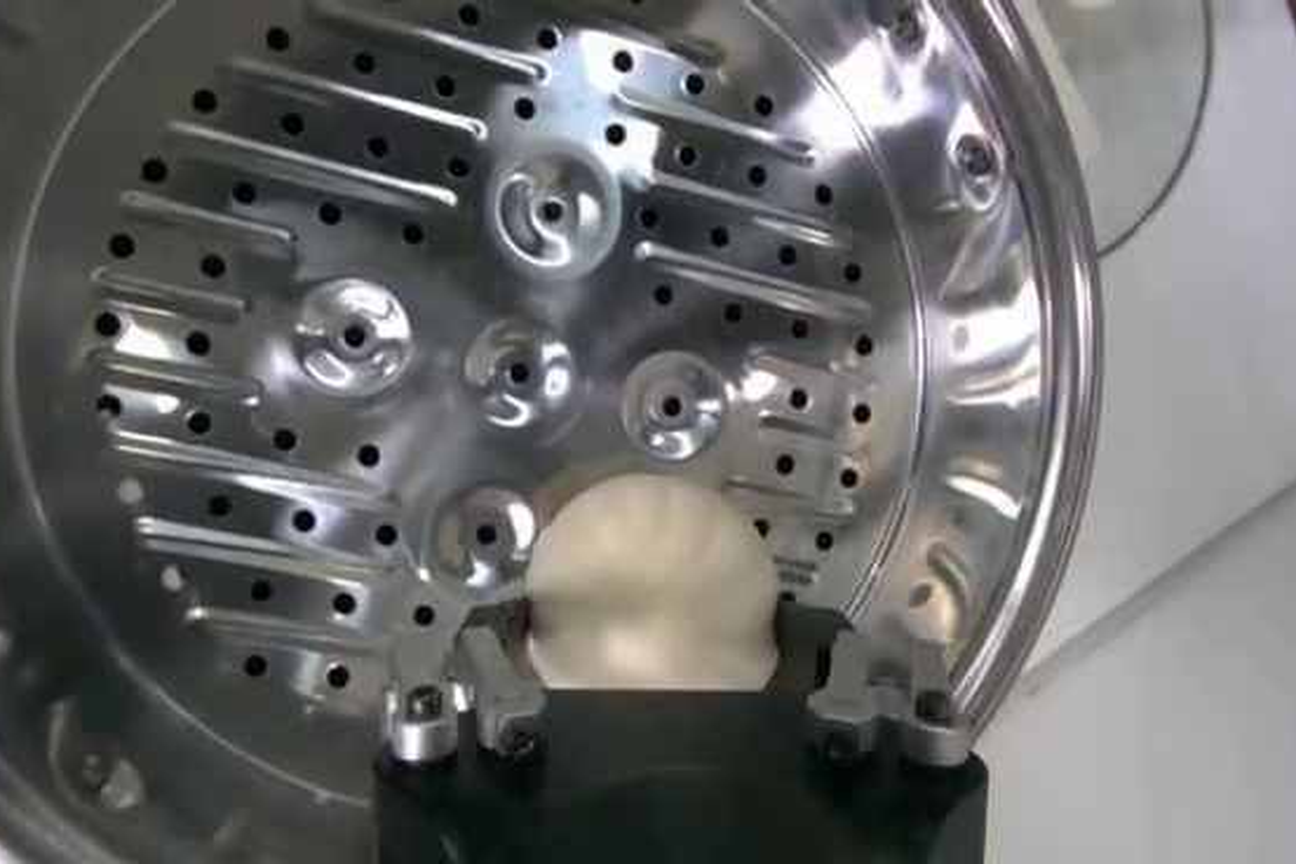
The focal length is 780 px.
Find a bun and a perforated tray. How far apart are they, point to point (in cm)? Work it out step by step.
Bun: at (646, 581), depth ≈ 22.9 cm
Perforated tray: at (327, 353), depth ≈ 23.4 cm
Difference across the image ≈ 11.7 cm
Depth difference = 23.4 − 22.9 = 0.5 cm
Straight-line distance = √(difference across the image² + depth difference²) = √(11.7² + 0.5²) = 11.7 cm
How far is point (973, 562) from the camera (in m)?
0.224
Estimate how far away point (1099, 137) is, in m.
0.473
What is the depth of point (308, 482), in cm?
23.6
